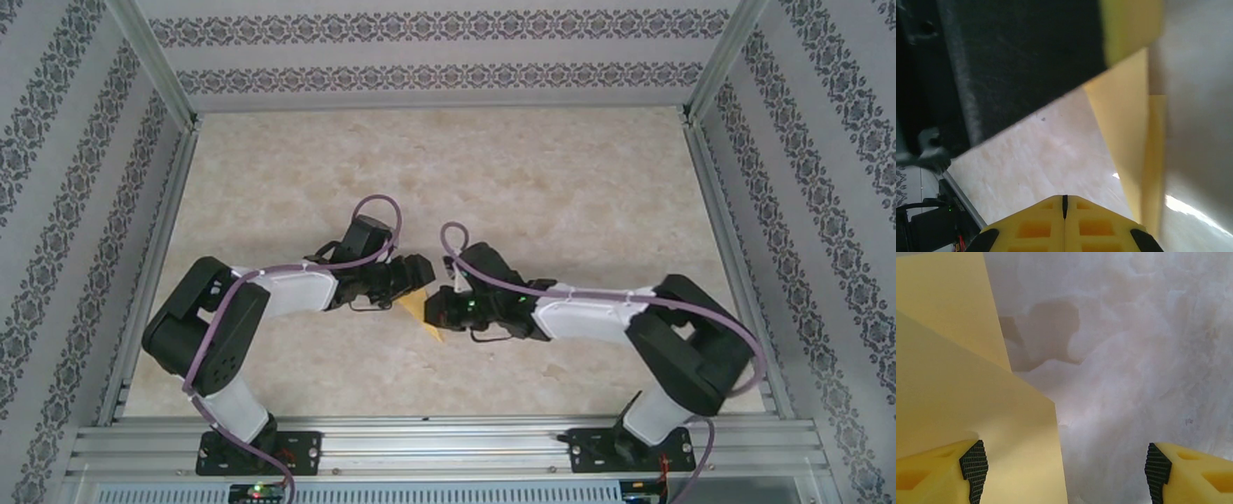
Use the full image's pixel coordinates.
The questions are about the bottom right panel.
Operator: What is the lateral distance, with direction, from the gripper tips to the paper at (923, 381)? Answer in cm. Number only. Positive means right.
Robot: -3.9
